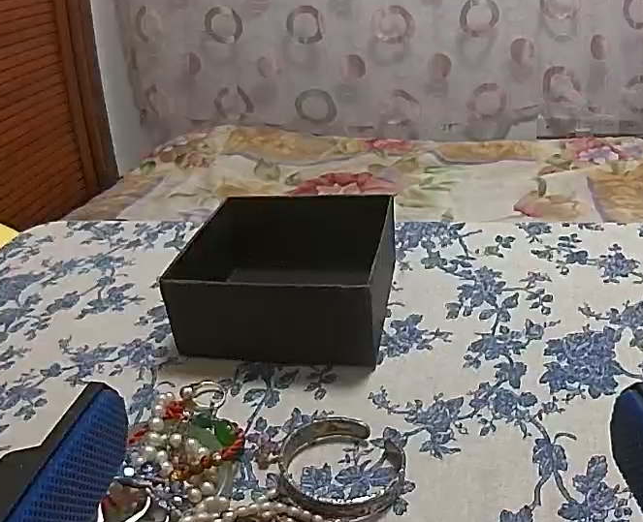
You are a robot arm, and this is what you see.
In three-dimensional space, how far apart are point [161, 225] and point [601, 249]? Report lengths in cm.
39.7 cm

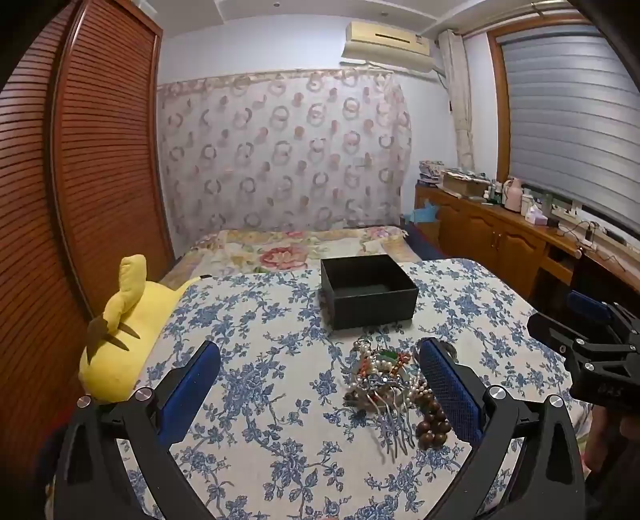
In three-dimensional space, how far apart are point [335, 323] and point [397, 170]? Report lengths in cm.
217.4 cm

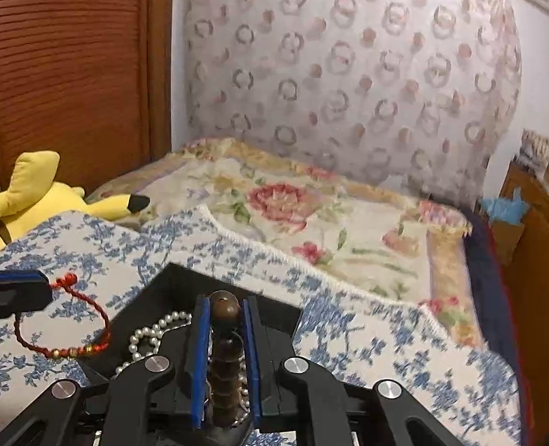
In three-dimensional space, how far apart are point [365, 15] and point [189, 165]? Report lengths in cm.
143.4 cm

